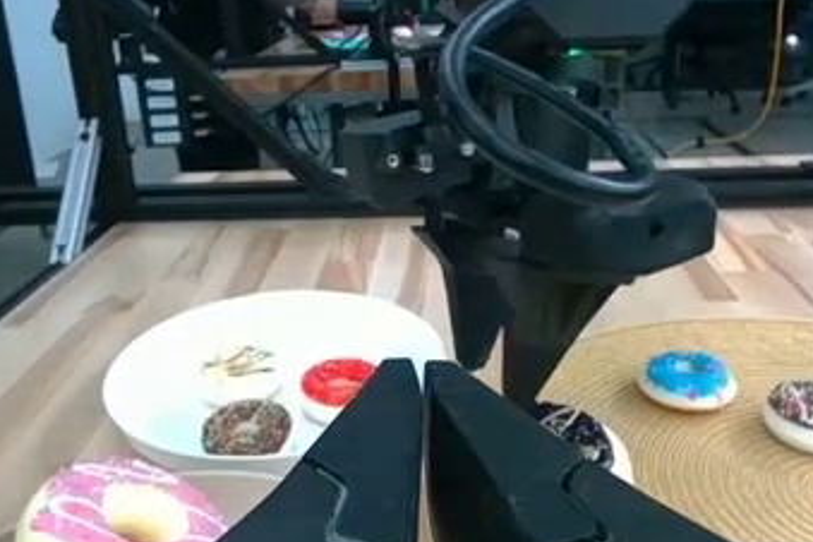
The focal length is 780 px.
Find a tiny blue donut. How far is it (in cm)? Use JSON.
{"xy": [689, 382], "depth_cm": 41.8}
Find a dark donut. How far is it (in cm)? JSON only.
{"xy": [248, 428], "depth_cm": 39.8}
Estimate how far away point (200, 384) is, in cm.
44.6
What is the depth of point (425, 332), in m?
0.477
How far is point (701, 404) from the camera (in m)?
0.408
